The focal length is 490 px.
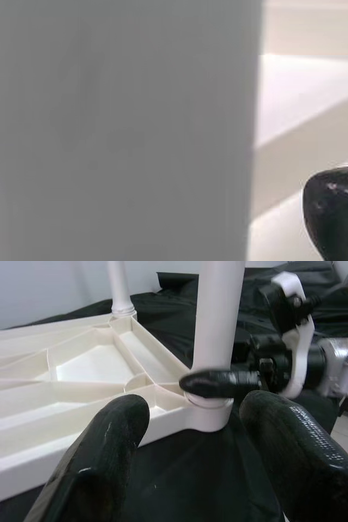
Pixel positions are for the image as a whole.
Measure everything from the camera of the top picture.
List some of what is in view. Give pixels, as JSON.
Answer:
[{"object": "leg", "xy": [92, 104]}]

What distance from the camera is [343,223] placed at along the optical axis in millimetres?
85

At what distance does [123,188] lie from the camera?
0.057 m

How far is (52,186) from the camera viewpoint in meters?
0.058

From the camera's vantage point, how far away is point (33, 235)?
0.061m

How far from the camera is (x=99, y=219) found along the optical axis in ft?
0.189

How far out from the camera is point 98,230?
0.058 m

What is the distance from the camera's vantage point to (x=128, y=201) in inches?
2.26
